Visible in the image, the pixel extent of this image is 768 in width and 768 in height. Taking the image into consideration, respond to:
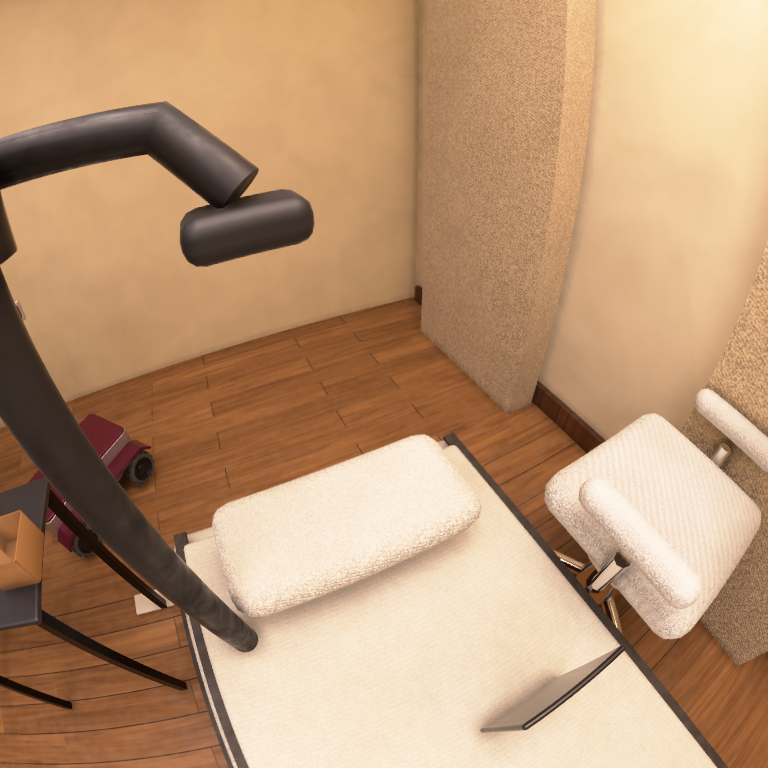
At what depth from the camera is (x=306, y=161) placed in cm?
203.4

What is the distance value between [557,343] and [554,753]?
1.686 meters

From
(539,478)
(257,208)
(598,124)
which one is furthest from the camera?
(539,478)

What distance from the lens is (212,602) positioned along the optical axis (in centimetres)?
57.3

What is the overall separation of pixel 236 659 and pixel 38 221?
229.4 cm

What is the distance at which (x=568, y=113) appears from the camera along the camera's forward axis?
1077 millimetres

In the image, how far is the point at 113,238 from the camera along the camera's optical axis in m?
1.749

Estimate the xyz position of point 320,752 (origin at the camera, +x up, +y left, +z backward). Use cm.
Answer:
(-76.7, 13.2, -56.1)

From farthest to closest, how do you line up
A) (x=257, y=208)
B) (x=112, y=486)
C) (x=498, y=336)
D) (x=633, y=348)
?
(x=498, y=336) → (x=633, y=348) → (x=112, y=486) → (x=257, y=208)

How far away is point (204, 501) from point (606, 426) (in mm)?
1870

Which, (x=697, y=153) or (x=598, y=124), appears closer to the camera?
(x=697, y=153)

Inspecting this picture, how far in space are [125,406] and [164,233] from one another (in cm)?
106.3

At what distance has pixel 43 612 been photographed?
0.494m

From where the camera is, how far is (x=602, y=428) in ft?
5.470

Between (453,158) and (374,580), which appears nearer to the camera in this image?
(374,580)

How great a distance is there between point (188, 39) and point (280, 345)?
1.969m

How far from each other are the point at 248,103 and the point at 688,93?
2.036 metres

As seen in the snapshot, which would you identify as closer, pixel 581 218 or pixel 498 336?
pixel 581 218

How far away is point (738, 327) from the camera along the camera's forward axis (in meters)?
0.787

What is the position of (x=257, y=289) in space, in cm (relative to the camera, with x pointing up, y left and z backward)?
(60.2, 80.6, -238.3)

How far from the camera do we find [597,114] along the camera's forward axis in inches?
44.11

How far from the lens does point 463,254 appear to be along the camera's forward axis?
191.7 cm

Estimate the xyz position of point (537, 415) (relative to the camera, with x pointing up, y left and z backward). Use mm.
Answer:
(-167, -811, -1979)
